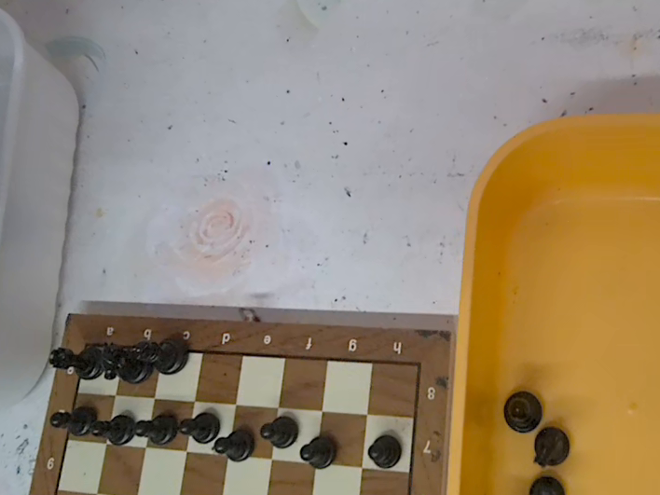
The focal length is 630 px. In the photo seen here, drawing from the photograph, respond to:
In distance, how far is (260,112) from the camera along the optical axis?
429mm

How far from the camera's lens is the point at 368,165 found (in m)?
0.39

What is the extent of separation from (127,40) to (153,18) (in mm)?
24

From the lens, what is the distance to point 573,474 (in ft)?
0.97

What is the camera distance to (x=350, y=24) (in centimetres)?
42.1

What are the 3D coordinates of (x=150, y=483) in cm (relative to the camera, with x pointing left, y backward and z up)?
(9.4, -37.0, -12.3)

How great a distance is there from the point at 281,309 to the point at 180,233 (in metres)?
0.09

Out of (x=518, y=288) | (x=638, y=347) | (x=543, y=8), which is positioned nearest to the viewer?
(x=638, y=347)

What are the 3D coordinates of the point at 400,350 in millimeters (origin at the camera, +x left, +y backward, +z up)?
(-41, -336, -53)

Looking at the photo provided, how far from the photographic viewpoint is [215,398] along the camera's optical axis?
1.210ft

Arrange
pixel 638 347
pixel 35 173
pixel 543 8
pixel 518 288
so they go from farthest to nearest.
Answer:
pixel 35 173 > pixel 543 8 > pixel 518 288 > pixel 638 347

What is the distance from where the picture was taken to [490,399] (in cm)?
30.8

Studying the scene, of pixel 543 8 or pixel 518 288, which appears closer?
pixel 518 288

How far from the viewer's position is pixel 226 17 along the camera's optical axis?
1.510 feet

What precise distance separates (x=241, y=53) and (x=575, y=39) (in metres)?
0.22

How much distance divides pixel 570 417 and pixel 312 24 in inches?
11.34

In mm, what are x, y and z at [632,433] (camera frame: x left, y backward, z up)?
(-153, -290, -88)

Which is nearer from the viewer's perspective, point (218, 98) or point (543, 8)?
point (543, 8)

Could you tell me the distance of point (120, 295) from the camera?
42.9cm

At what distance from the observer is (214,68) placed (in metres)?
0.45

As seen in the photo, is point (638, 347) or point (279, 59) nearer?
point (638, 347)

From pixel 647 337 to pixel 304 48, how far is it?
0.28 metres

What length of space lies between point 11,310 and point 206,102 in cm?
16.5
